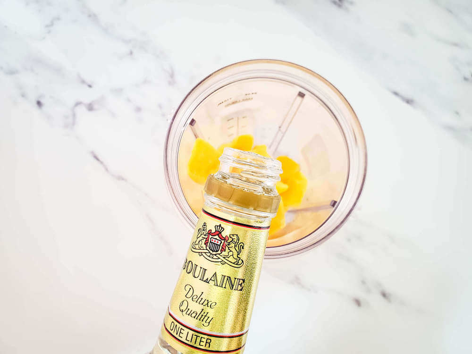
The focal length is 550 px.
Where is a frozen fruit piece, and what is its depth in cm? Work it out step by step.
Location: (202, 161)
Endpoints: (198, 182), (206, 141)
Size in the image = √((206 − 198)² + (182 − 141)²) = 42 px
Actual size ≈ 2.3 cm
Distance from the camera = focal length × actual size ÷ size in the image = 550 × 2.3 ÷ 42 = 30.1 cm
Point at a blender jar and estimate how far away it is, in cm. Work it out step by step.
Location: (284, 131)
Endpoints: (187, 96), (361, 188)
Size in the image = √((361 − 187)² + (188 − 96)²) = 197 px
Actual size ≈ 11.3 cm
Distance from the camera = focal length × actual size ÷ size in the image = 550 × 11.3 ÷ 197 = 31.5 cm
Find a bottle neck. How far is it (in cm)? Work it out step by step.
Location: (244, 185)
Endpoints: (206, 180), (276, 191)
Size in the image = √((276 − 206)² + (191 − 180)²) = 71 px
Actual size ≈ 3.0 cm
Distance from the camera = focal length × actual size ÷ size in the image = 550 × 3.0 ÷ 71 = 23.2 cm
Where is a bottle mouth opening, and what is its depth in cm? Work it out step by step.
Location: (250, 164)
Endpoints: (219, 157), (281, 172)
Size in the image = √((281 − 219)² + (172 − 157)²) = 64 px
Actual size ≈ 2.8 cm
Distance from the camera = focal length × actual size ÷ size in the image = 550 × 2.8 ÷ 64 = 24.1 cm
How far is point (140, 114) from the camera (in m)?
0.326
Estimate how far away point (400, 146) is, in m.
0.331
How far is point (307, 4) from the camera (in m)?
0.324
